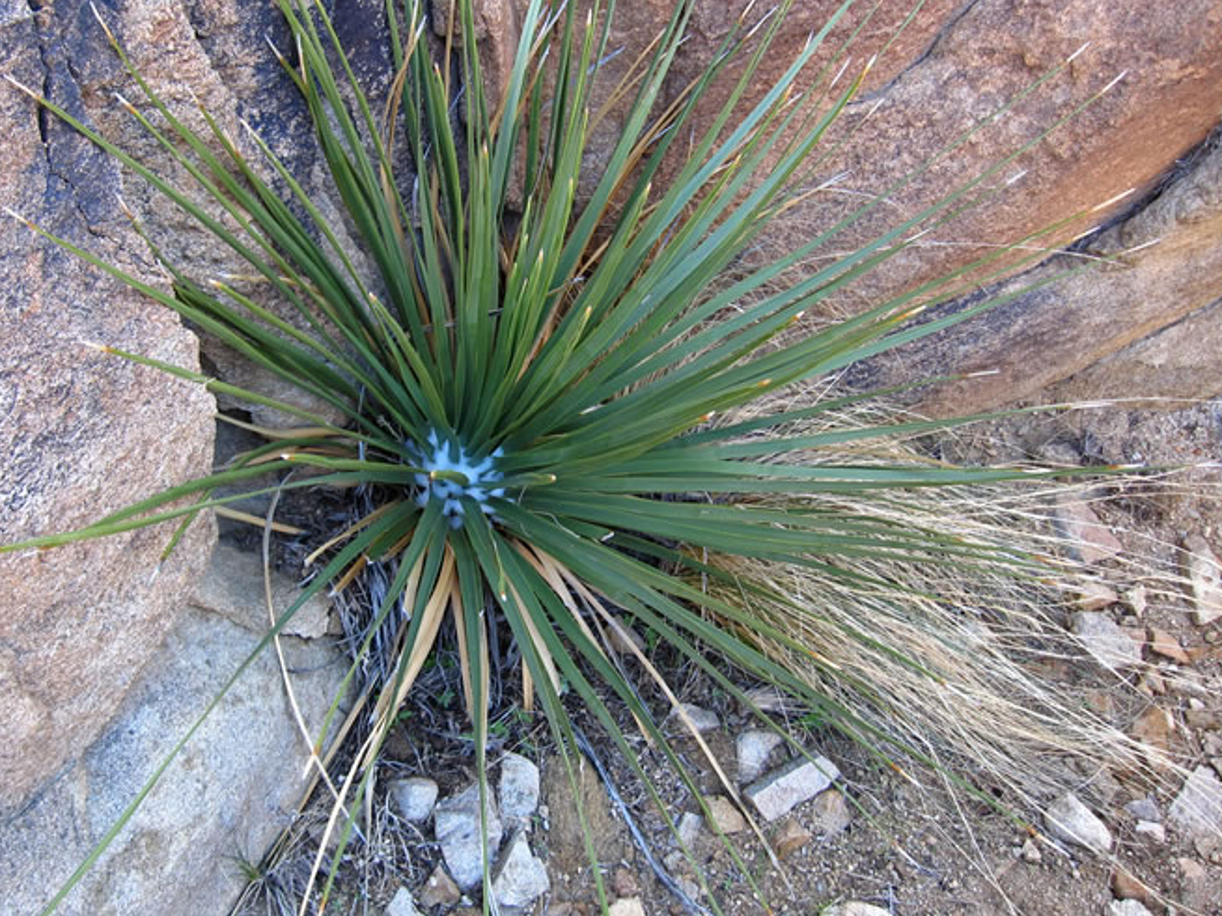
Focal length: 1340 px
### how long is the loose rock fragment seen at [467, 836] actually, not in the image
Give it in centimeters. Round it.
about 8 cm

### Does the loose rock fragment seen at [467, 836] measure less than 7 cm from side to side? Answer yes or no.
yes

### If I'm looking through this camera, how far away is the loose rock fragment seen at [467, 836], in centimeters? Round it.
about 107 cm

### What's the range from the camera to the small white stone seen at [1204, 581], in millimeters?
about 1261 mm

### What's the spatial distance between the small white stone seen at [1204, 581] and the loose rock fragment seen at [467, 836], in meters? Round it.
about 0.74 m

